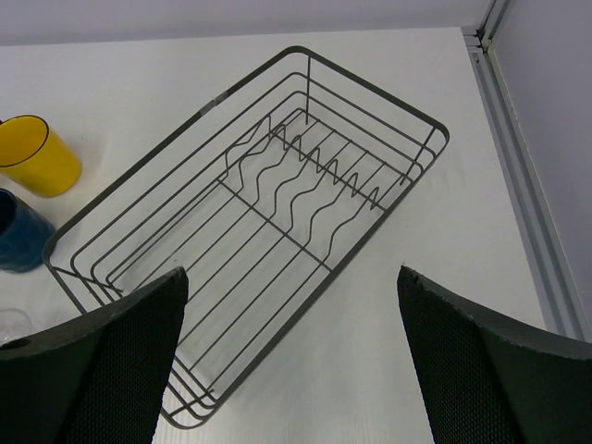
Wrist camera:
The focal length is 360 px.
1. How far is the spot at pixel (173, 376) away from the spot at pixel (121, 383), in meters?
0.356
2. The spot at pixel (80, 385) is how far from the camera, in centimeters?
7.5
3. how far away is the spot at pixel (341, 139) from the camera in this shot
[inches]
21.3
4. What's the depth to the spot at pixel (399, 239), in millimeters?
469
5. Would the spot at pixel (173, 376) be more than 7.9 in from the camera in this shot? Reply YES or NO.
YES
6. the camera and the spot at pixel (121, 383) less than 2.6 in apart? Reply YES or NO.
NO
